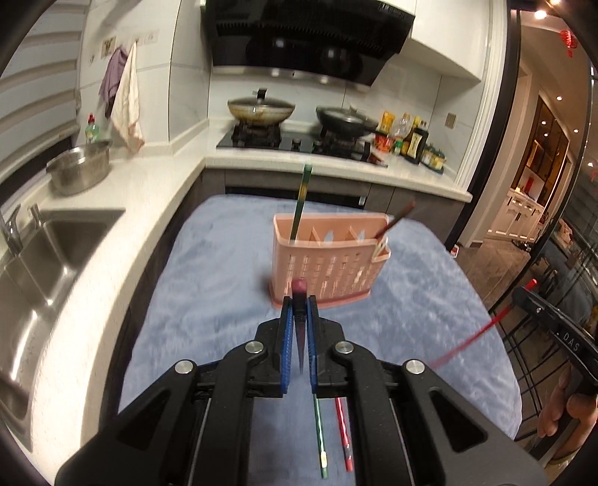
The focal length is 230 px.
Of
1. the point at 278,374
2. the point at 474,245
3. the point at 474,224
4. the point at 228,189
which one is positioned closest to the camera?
the point at 278,374

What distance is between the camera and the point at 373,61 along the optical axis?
88.1 centimetres

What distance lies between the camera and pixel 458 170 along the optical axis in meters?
1.063

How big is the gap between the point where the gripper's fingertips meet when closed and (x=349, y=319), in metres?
0.267

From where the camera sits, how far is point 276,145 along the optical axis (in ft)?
3.072

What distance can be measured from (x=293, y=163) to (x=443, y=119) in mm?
1139

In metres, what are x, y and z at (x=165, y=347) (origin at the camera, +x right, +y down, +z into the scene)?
(-0.199, 0.155, 0.273)

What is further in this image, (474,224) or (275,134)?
(474,224)

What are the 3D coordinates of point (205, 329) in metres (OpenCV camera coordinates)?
(-0.144, 0.133, 0.313)

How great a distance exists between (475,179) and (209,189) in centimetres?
134.5

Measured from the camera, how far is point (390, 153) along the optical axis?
1.236m

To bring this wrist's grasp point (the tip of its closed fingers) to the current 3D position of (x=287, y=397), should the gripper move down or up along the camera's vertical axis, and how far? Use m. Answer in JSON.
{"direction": "down", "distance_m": 0.169}

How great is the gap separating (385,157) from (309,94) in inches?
22.54

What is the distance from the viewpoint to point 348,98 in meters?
1.166

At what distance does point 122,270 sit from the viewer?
30.5 cm

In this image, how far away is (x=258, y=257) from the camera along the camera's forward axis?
46.1 cm

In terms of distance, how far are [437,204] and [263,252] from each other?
976mm

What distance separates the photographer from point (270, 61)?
0.921 m

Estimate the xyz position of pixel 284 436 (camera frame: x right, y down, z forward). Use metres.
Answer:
(-0.019, 0.241, 0.209)

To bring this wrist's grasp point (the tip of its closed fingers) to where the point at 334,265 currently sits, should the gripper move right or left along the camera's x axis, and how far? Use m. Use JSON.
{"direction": "right", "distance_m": 0.050}

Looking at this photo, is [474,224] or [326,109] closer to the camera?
[326,109]

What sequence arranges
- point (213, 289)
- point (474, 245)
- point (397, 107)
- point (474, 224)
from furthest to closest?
point (474, 245) → point (474, 224) → point (397, 107) → point (213, 289)

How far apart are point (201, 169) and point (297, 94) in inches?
31.35

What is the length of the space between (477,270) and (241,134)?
7.937 feet

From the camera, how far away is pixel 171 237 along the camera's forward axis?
52.2cm

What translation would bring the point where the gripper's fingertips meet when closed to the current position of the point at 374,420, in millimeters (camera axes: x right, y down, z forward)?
(19, 9, -89)

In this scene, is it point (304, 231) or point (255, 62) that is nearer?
point (304, 231)
